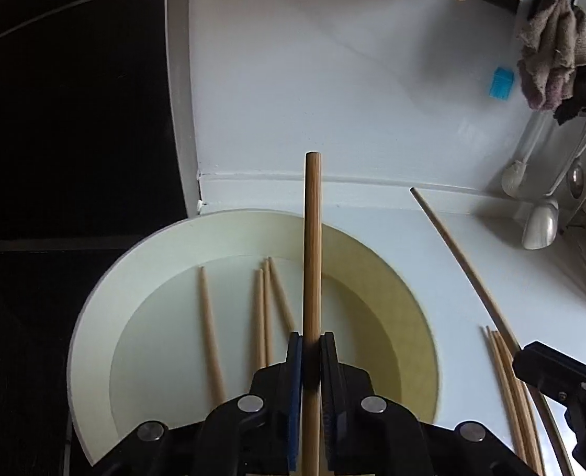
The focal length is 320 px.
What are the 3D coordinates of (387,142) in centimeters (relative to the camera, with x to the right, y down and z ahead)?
(12.3, -12.8, 40.0)

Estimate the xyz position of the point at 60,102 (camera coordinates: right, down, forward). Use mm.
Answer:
(-230, -138, 237)

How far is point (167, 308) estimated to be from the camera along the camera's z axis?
28.9 cm

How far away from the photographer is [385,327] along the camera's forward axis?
0.291 meters

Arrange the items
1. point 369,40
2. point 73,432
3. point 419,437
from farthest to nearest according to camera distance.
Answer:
point 369,40, point 73,432, point 419,437

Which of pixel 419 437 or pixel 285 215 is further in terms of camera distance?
pixel 285 215

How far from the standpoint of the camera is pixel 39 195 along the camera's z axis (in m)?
0.308

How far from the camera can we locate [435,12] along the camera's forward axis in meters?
0.272

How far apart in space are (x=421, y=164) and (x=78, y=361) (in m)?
0.463

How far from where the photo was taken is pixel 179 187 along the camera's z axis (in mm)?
330

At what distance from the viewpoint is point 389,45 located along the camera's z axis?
306mm

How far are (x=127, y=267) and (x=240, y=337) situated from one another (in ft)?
0.397

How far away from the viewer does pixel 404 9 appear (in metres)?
0.273

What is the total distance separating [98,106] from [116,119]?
0.024 m

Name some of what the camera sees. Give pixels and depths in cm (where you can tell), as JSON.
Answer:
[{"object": "counter", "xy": [473, 253]}, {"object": "white bowl", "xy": [254, 246], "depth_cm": 33.4}]

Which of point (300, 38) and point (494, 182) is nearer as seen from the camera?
point (300, 38)

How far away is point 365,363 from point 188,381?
0.516ft

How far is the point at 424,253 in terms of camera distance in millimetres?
405
